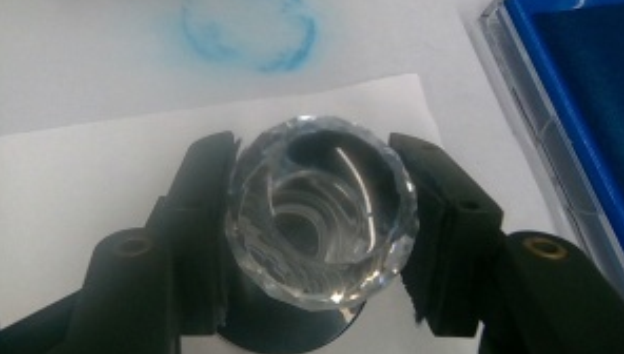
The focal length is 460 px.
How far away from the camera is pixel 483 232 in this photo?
0.078m

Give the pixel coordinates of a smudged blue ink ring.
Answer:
(249,17)

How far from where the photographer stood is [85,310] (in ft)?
0.187

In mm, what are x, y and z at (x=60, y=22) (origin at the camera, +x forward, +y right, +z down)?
(146, -85, -52)

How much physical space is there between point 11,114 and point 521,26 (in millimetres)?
178

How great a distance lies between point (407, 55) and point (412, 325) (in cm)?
9.6

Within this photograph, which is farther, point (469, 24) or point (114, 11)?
point (469, 24)

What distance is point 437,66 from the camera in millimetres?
176

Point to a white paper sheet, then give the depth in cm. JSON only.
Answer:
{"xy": [68, 184], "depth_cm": 13.0}

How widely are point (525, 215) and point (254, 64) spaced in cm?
10.7

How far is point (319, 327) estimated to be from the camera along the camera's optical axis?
0.117m

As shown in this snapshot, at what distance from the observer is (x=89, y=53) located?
0.475 ft

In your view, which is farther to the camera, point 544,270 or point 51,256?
point 51,256

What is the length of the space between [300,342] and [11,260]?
8.2cm

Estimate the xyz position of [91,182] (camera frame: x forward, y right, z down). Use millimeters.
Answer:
(132, -66, 2)

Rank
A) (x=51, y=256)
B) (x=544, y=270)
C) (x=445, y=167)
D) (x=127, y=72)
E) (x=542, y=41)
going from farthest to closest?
(x=542, y=41) > (x=127, y=72) > (x=51, y=256) > (x=445, y=167) > (x=544, y=270)

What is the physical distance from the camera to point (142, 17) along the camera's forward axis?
153 millimetres

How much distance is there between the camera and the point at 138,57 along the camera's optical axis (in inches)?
5.84

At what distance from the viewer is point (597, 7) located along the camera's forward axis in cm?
18.5
